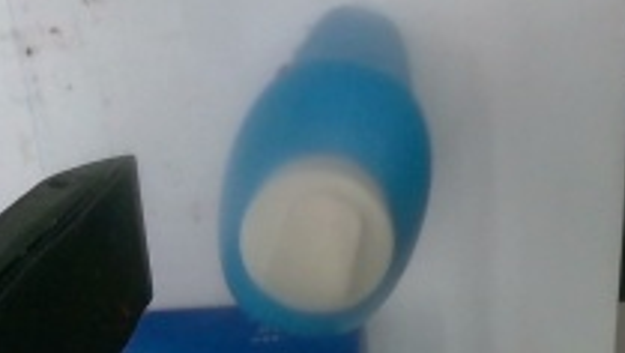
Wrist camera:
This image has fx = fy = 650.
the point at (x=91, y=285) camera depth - 3.3 in.
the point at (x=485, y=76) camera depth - 12.4 in.
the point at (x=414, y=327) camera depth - 14.2 in.
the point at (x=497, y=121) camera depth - 12.6 in.
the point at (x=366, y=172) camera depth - 5.8 in.
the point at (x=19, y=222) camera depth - 3.2 in.
